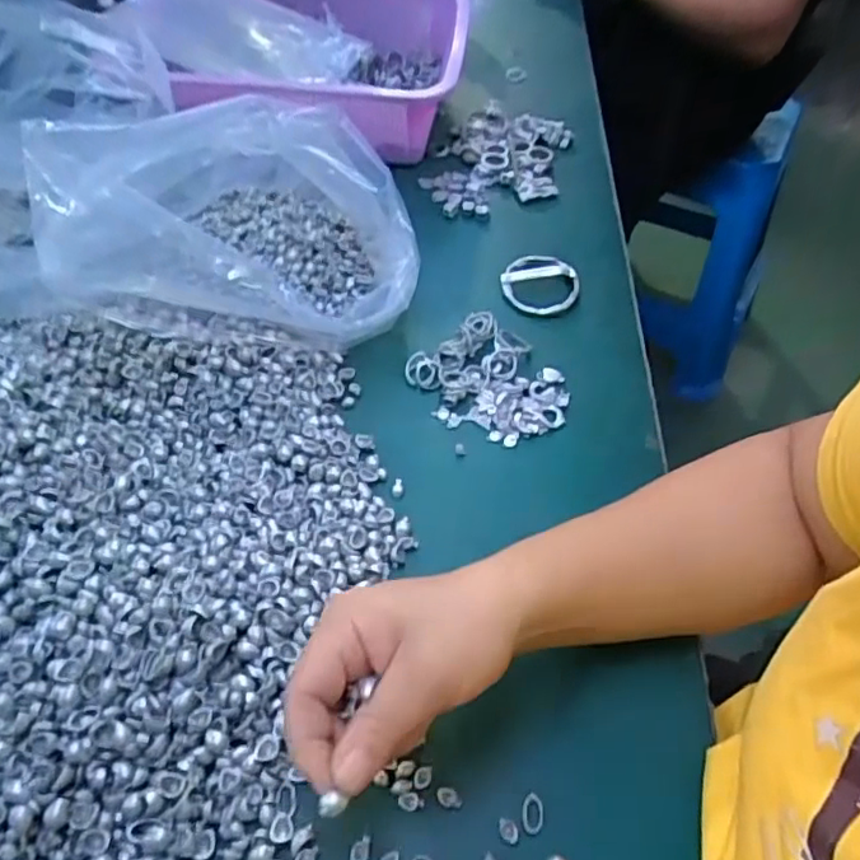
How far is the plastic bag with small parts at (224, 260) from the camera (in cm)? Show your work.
Edges: (26, 192), (415, 234)
Real size ≈ 25.8 cm
Size in pixels = √((415 − 26)² + (234 − 192)²) = 391 px
Focal length ≈ 720 px
Distance from the camera = focal length × real size / size in pixels = 720 × 25.8 / 391 = 47.5 cm
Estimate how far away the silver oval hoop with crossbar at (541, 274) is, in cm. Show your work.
Edges: (500, 285), (580, 285)
Real size ≈ 6.0 cm
Size in pixels = 580 − 500 = 80 px
Distance from the camera = focal length × real size / size in pixels = 720 × 6.0 / 80 = 54.0 cm
